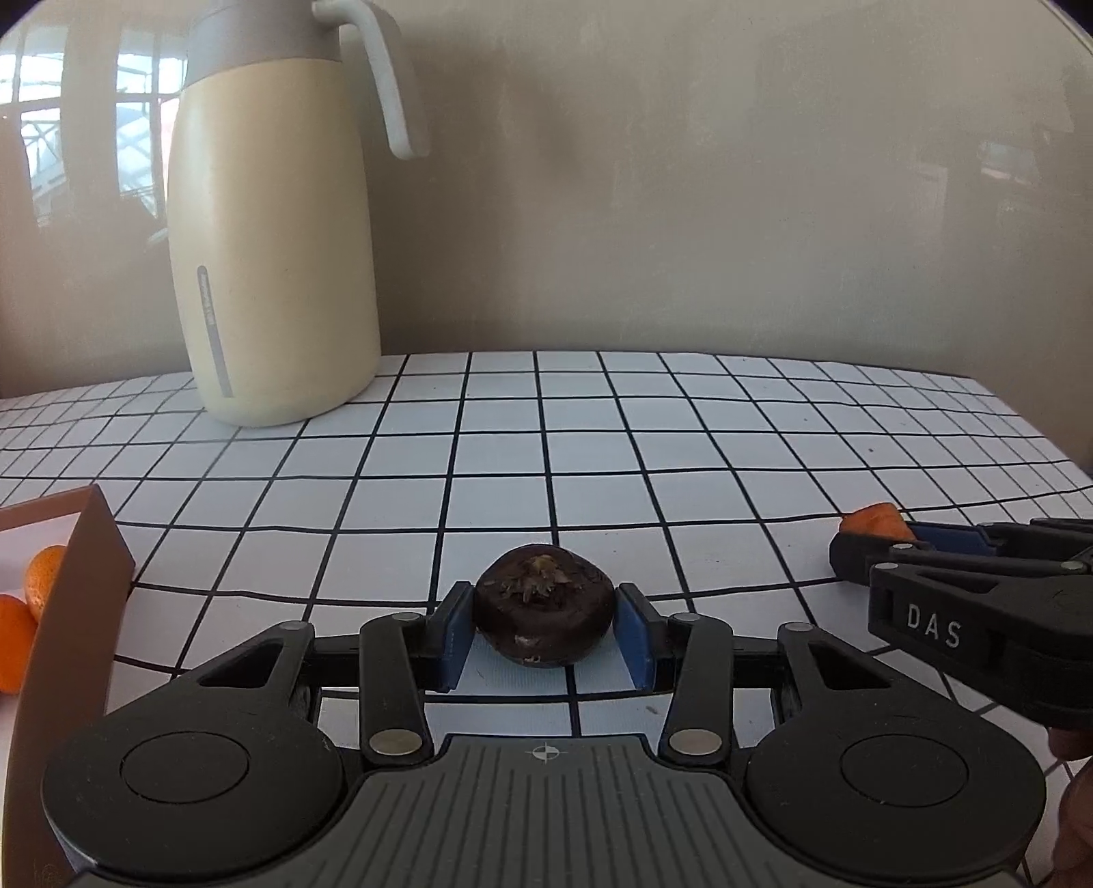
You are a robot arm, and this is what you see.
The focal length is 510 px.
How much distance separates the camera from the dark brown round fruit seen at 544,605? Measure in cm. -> 13.6 centimeters
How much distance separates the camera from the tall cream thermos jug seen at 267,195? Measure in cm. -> 21.0 centimeters
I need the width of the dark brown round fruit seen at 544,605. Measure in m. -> 0.037 meters
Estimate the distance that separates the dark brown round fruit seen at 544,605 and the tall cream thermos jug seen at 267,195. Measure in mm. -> 244 millimeters
